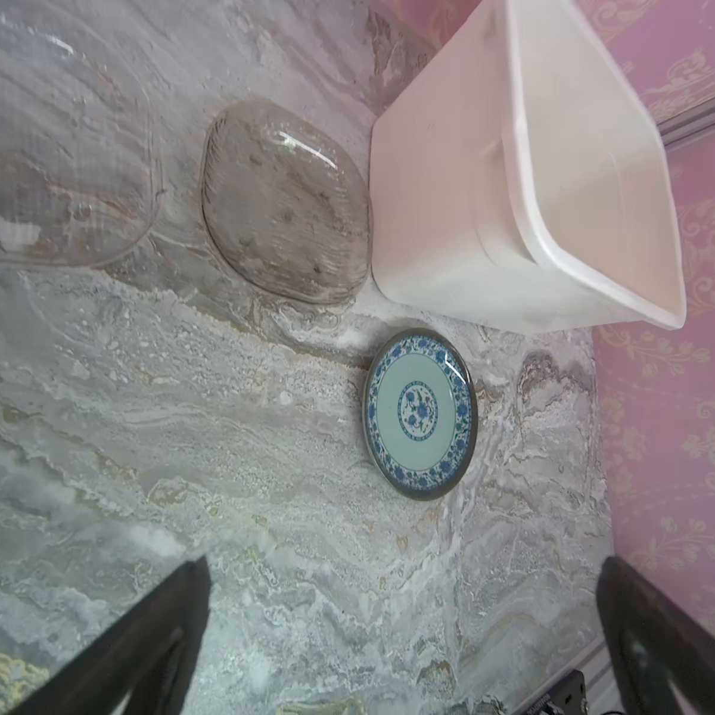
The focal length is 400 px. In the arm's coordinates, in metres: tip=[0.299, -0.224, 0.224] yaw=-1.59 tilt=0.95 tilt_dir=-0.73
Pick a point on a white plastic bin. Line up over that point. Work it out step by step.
White plastic bin: pixel (454, 204)
Spot straight below the gripper: (165, 494)
Error right in the image ≈ 0.140 m
Error up in the image ≈ 0.188 m
Image right, in the arm's axes = (cos(yaw), sin(yaw)) = (cos(-1.59), sin(-1.59)) = (-0.019, -1.000)
Image up, in the arm's axes = (-sin(yaw), cos(yaw)) = (1.000, -0.019)
Move = error right × image right + error up × image up = 0.140 × (-0.019, -1.000) + 0.188 × (1.000, -0.019) = (0.185, -0.144) m
New position = tip + move = (0.299, -0.224) + (0.185, -0.144) = (0.484, -0.368) m
Distance to move = √(0.185² + (-0.144)²) = 0.234 m
Lined up before the move (within 0.02 m)? 0.234 ≥ 0.02, so no
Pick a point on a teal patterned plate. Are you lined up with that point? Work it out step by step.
Teal patterned plate: pixel (420, 412)
Spot straight below the gripper: (165, 494)
Error right in the image ≈ 0.216 m
Error up in the image ≈ 0.055 m
Image right, in the arm's axes = (cos(yaw), sin(yaw)) = (cos(-1.59), sin(-1.59)) = (-0.019, -1.000)
Image up, in the arm's axes = (-sin(yaw), cos(yaw)) = (1.000, -0.019)
Move = error right × image right + error up × image up = 0.216 × (-0.019, -1.000) + 0.055 × (1.000, -0.019) = (0.051, -0.217) m
New position = tip + move = (0.299, -0.224) + (0.051, -0.217) = (0.350, -0.441) m
Distance to move = √(0.051² + (-0.217)²) = 0.223 m
Lined up (within 0.02 m)? 0.223 ≥ 0.02, so no
